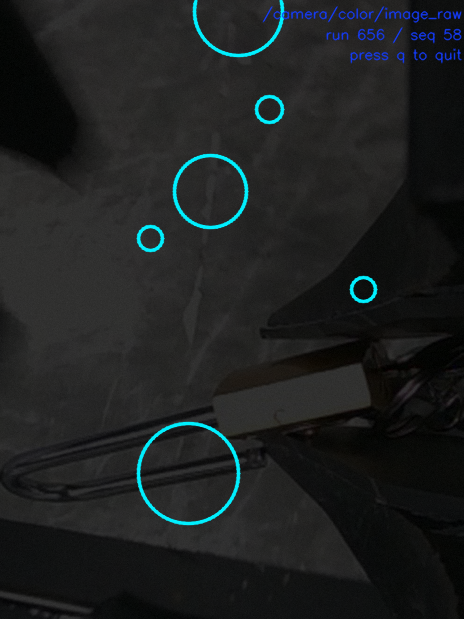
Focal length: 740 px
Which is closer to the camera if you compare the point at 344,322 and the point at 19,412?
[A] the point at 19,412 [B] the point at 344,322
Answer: B
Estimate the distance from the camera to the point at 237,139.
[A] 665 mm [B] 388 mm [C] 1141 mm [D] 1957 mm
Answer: B
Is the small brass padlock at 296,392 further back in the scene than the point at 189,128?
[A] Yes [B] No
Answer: B
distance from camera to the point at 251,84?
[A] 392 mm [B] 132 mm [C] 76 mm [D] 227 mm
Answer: A
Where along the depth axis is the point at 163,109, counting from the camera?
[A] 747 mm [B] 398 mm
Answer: B
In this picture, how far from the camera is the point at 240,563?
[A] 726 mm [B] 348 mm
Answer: B
